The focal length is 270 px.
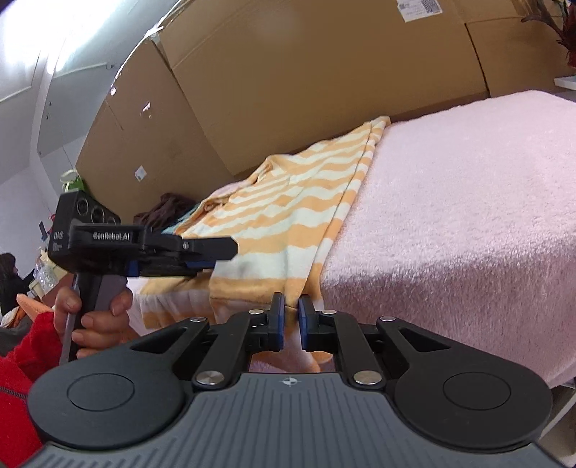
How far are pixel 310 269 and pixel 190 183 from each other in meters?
0.733

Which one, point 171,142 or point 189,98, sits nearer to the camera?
point 189,98

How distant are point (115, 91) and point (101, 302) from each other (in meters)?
0.839

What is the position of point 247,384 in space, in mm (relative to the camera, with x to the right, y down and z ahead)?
(-11, 36, 57)

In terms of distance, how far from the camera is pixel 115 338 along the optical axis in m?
0.186

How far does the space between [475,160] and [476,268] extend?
12.8cm

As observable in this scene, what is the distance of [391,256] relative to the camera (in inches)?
5.68

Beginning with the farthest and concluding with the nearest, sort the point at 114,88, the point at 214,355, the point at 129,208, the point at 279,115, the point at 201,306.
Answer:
1. the point at 129,208
2. the point at 114,88
3. the point at 279,115
4. the point at 201,306
5. the point at 214,355

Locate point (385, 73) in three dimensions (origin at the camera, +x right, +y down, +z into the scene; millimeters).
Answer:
(179, -312, 423)

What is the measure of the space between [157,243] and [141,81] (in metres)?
0.745

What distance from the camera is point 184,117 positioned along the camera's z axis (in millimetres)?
648

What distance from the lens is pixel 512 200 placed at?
0.397 ft

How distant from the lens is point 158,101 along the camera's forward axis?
0.637 metres

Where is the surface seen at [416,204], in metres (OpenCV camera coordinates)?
(0.089, -0.023, 0.177)

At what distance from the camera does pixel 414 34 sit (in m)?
0.352

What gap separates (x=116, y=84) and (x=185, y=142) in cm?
35.9

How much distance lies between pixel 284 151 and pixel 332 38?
0.936ft

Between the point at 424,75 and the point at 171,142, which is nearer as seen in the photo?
the point at 424,75

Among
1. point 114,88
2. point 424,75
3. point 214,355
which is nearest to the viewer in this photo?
point 214,355

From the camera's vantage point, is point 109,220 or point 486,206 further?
point 109,220

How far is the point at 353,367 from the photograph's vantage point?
6.3cm

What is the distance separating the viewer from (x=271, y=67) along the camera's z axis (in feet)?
1.603

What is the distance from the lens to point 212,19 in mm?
450
